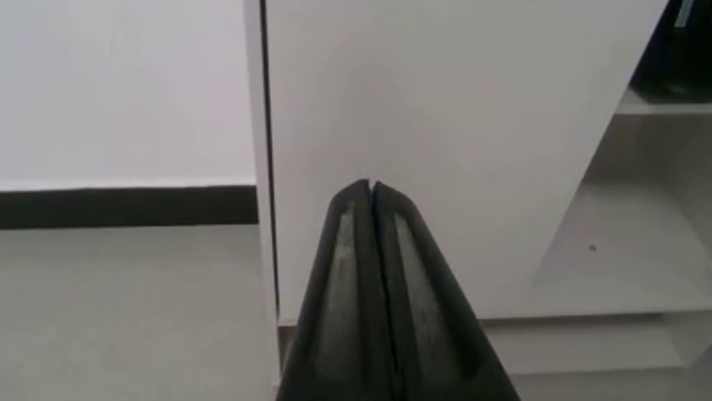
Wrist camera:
<question>From the camera's point of view, how much farther is point (675, 171) than point (342, 159)?
A: 16.6cm B: 77.4cm C: 46.4cm D: 27.8cm</question>
<answer>D: 27.8cm</answer>
<question>Depth to point (161, 275), please.
A: 41.4cm B: 68.8cm C: 114.3cm</question>
<answer>B: 68.8cm</answer>
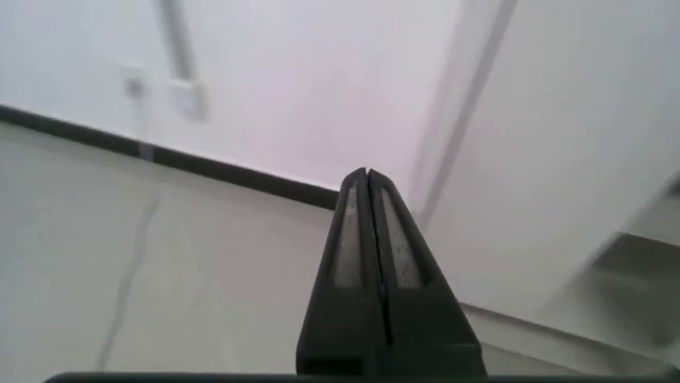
<question>From the camera's point of view, how much farther is point (106, 299) than point (609, 226)?
A: 28.1cm B: 112.1cm C: 14.0cm D: 56.1cm</question>
<answer>A: 28.1cm</answer>
<question>Depth to point (543, 39), please.
A: 18.2cm B: 31.5cm</question>
<answer>B: 31.5cm</answer>
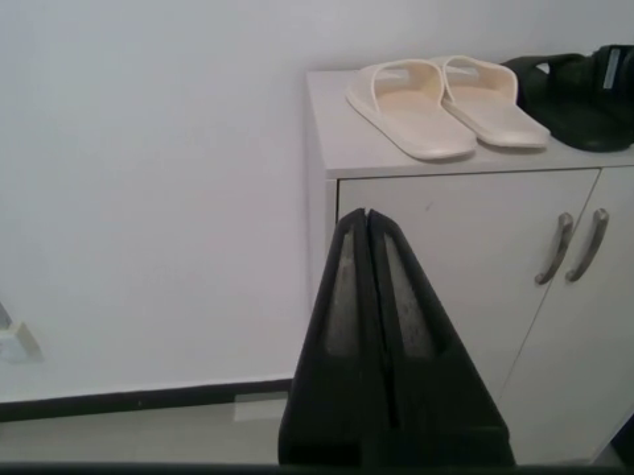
<question>From the camera's point of view, how much farther is point (95, 243) than point (457, 61)?
A: 217.3cm B: 26.2cm C: 53.0cm D: 107.3cm</question>
<answer>B: 26.2cm</answer>
<question>Depth to point (159, 21), please.
A: 51.1cm B: 25.6cm C: 101.7cm D: 12.9cm</question>
<answer>A: 51.1cm</answer>
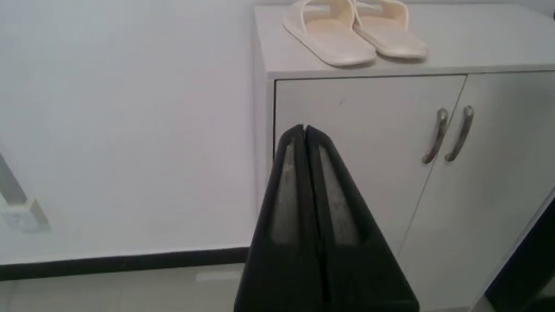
<question>From the camera's point of view, how much farther is point (439, 283) than point (449, 59)?
A: 14.0cm B: 30.0cm C: 64.4cm</question>
<answer>B: 30.0cm</answer>
<question>Depth to point (153, 23), please.
A: 58.5cm B: 33.7cm</question>
<answer>A: 58.5cm</answer>
